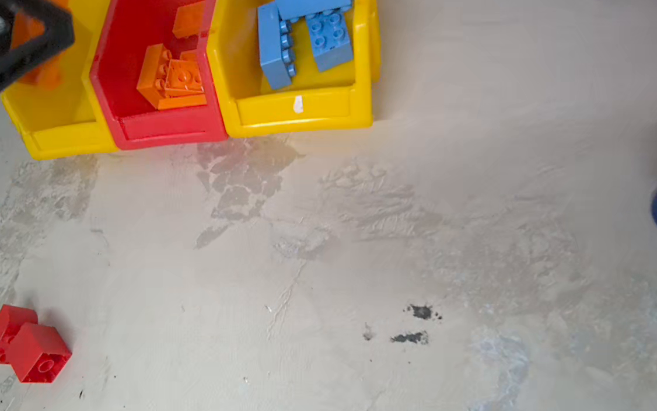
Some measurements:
For the surface at (130, 324) and the surface at (209, 143), which is farther from the camera?
(A) the surface at (130, 324)
(B) the surface at (209, 143)
-> B
What's the camera depth reading for the surface at (490, 131)?
(A) 666 mm
(B) 145 mm
(C) 1430 mm
(D) 310 mm
-> D
Which is further into the scene, the surface at (656, 404) or the surface at (392, 23)?
(A) the surface at (392, 23)
(B) the surface at (656, 404)
-> A
How far does the camera sit from the surface at (517, 38)?
(A) 333 mm
(B) 695 mm
-> A
So how far away from us is the surface at (120, 356) in this picture?
(A) 584 mm
(B) 312 mm
-> B
What is the Euclidean distance between the surface at (656, 404) and the surface at (209, 143)?
(A) 248 mm
(B) 172 mm
(C) 356 mm
(D) 120 mm
-> C
